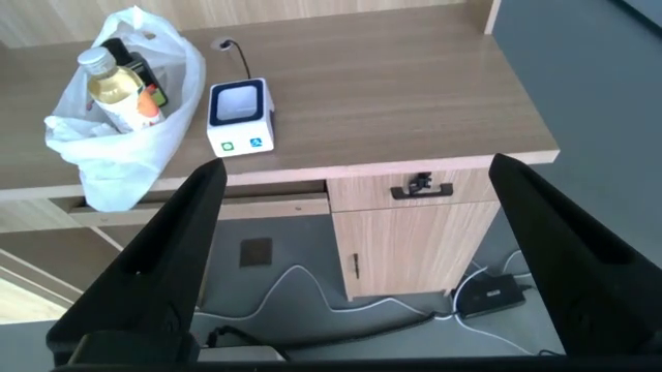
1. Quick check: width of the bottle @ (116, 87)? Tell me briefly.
Just about 0.067 m.
